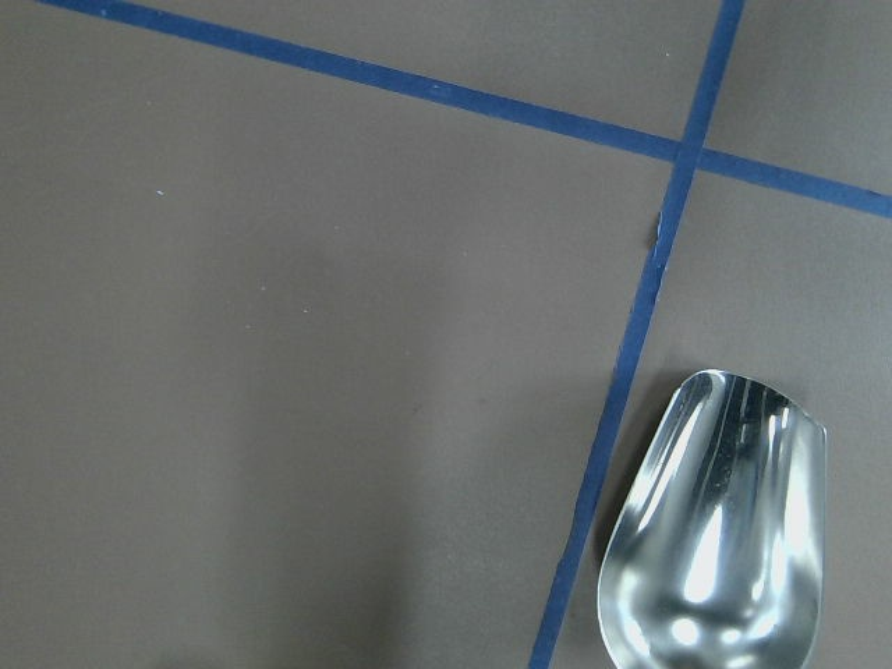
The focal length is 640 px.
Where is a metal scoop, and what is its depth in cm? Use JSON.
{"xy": [711, 584], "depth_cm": 29.5}
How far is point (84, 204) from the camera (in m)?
0.315
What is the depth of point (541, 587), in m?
0.321
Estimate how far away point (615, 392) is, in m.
0.312
